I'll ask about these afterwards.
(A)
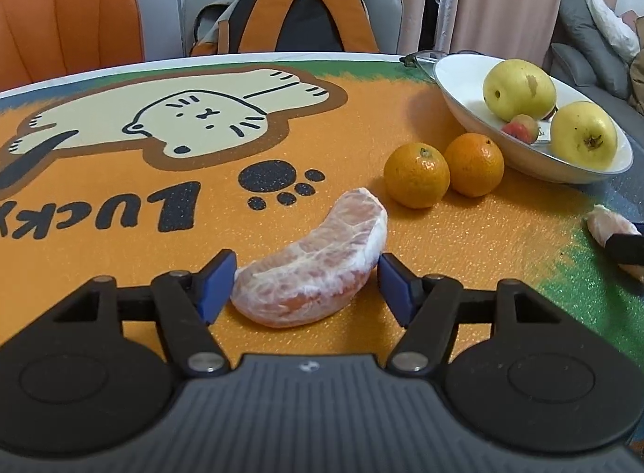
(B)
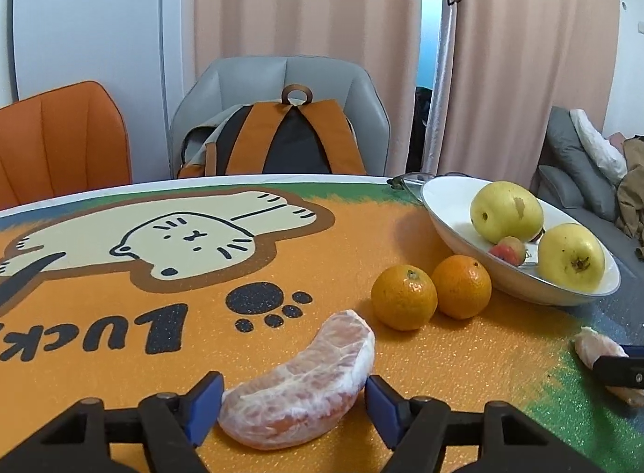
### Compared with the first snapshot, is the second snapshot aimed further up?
yes

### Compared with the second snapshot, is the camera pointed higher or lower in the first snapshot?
lower

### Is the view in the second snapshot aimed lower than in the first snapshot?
no

